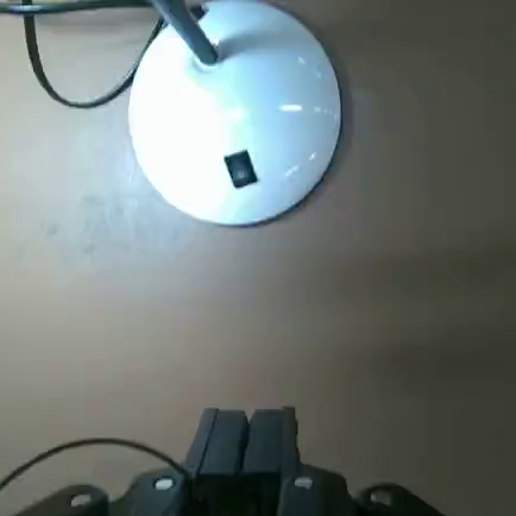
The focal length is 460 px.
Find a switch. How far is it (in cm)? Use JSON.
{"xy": [241, 170], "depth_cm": 28.2}
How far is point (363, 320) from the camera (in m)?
0.319
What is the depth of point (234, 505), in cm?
11.3
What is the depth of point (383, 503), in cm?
9.7
